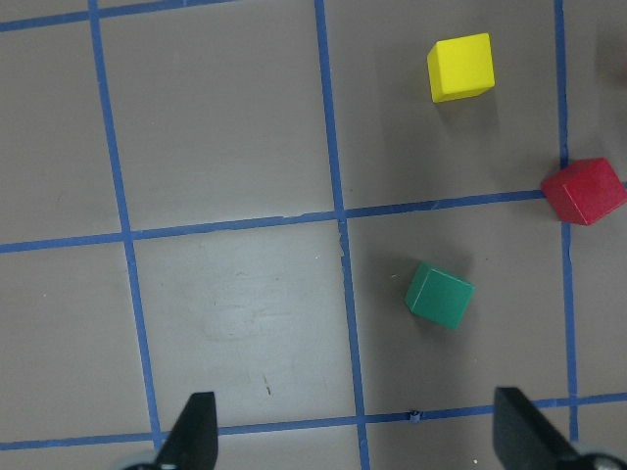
A grasp on the green cube at (438, 296) requires a jaw opening of about 2.3 inches.
